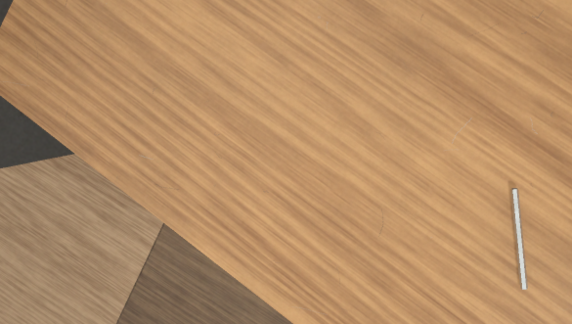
- the spot at pixel [311, 192] depth from viewpoint: 40.2 cm.
- the spot at pixel [195, 126] depth from viewpoint: 42.1 cm.
- the spot at pixel [175, 216] depth from viewpoint: 43.5 cm.
- the spot at pixel [358, 58] depth from viewpoint: 38.0 cm.
